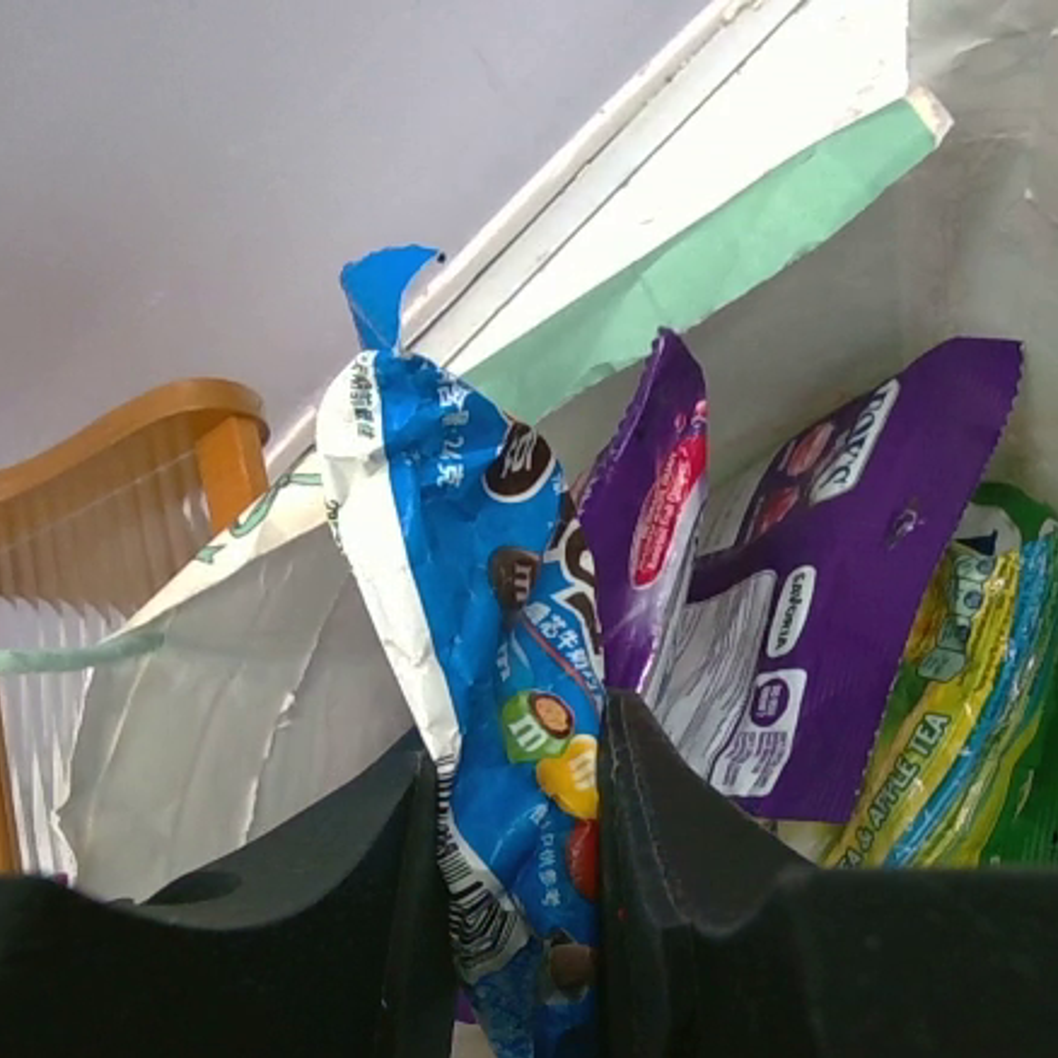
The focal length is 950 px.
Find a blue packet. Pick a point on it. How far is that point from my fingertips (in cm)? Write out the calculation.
Where the fingertips would meet: pixel (537, 710), depth: about 14.9 cm
Blue packet: pixel (455, 520), depth: about 11.3 cm
Ahead = object depth - fingertip depth = 11.3 - 14.9 = -3.6 cm
Right of the fingertips: about -0.8 cm
Down from the fingertips: about -2.7 cm
Distance = sqrt(ahead^2 + right^2 + down^2) = sqrt((-3.6)^2 + (-0.8)^2 + (-2.7)^2) = 4.6 cm
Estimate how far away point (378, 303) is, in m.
0.12
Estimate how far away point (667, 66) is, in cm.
43.0
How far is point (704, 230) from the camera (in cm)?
16.5
